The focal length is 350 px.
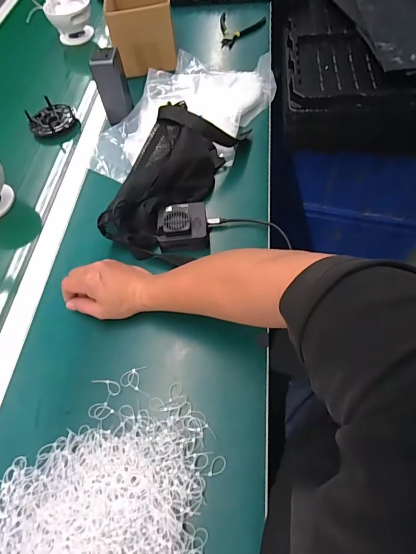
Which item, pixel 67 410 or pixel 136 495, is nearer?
pixel 136 495

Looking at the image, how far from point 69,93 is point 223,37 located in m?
0.436

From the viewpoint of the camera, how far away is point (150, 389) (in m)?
0.449

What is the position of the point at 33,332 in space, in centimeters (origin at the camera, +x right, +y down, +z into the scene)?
(-25.4, 8.1, 50.4)

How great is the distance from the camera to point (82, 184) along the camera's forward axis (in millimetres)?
649

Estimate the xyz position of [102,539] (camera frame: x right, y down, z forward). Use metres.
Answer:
(-0.107, 0.266, 0.349)

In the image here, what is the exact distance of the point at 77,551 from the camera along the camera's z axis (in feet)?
1.114

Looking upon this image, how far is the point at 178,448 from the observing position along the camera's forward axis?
0.402 m

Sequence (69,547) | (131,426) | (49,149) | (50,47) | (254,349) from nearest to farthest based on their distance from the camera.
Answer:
1. (69,547)
2. (131,426)
3. (254,349)
4. (49,149)
5. (50,47)

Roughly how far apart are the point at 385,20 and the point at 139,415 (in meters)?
1.001

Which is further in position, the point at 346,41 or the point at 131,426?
the point at 346,41

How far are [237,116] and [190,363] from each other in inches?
19.12

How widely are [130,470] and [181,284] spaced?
0.216 m

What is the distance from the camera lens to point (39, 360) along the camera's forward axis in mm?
481

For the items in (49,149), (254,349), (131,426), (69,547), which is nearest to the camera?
(69,547)

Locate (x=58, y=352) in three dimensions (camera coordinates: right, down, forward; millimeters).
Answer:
(-208, 106, 483)

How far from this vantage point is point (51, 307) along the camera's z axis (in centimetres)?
51.2

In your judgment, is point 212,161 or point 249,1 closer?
point 212,161

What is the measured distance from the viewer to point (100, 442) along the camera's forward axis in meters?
0.408

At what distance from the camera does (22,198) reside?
0.671 m

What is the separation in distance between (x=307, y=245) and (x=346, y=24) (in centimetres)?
60.2

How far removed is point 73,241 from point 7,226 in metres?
0.168

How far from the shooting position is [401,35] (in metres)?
0.806
